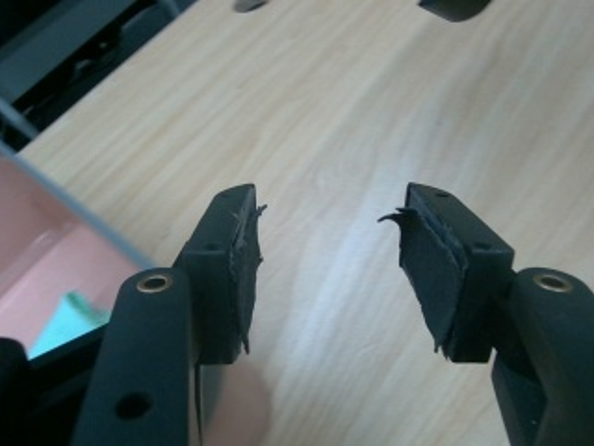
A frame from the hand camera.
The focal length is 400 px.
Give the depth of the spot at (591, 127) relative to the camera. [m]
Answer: 0.24 m
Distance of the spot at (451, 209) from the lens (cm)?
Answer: 9 cm
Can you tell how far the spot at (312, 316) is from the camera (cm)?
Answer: 23 cm
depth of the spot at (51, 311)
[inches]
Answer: 11 in
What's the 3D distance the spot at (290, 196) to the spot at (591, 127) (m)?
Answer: 0.19 m
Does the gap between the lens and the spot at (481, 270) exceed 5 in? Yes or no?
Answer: no
